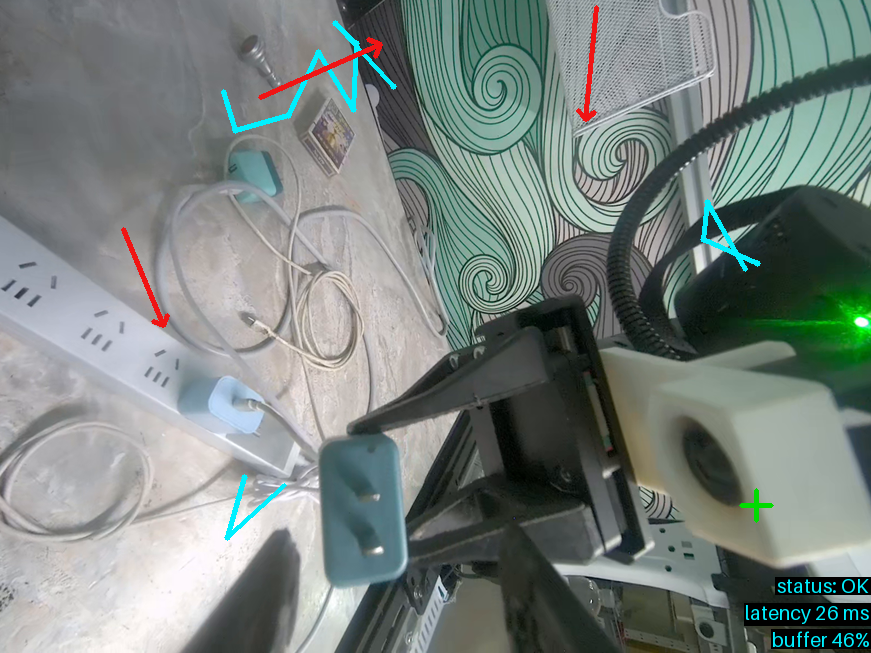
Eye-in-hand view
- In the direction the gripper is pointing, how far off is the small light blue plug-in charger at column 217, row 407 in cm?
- 14.4 centimetres.
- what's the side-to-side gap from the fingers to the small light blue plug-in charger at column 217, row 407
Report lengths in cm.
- 12.3 centimetres left.
